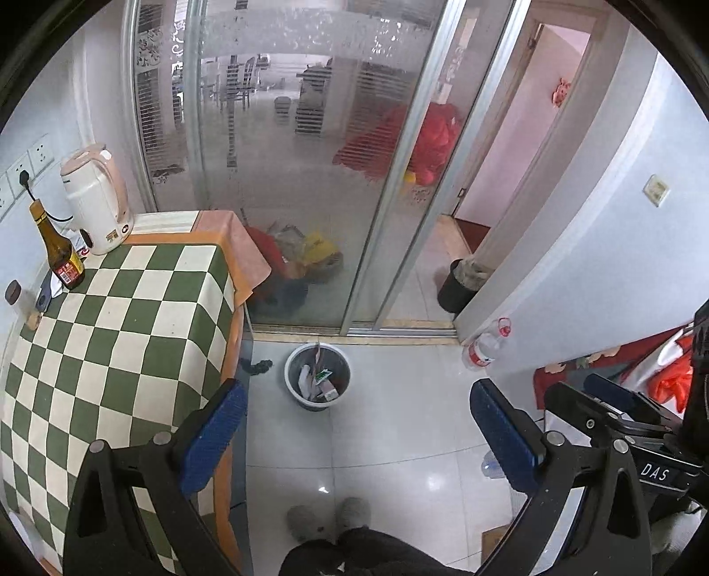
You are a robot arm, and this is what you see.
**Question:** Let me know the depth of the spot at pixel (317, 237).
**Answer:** Around 86.0 centimetres.

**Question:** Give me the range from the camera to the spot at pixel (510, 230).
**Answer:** Around 126.4 centimetres.

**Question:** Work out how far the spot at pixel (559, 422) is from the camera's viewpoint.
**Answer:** Around 78.9 centimetres.

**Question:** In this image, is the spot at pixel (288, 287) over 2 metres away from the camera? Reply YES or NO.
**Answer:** NO.

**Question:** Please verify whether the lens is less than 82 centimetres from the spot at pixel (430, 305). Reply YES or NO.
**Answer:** NO.

